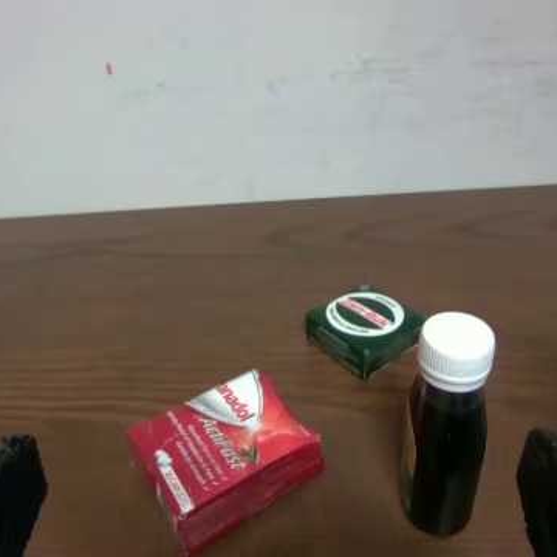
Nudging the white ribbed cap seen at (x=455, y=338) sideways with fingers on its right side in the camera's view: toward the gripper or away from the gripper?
toward the gripper
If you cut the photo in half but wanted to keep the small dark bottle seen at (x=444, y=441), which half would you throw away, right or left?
left
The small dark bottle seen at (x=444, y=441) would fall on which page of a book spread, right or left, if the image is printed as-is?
right
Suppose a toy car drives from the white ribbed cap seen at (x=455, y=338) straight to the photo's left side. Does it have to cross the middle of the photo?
yes
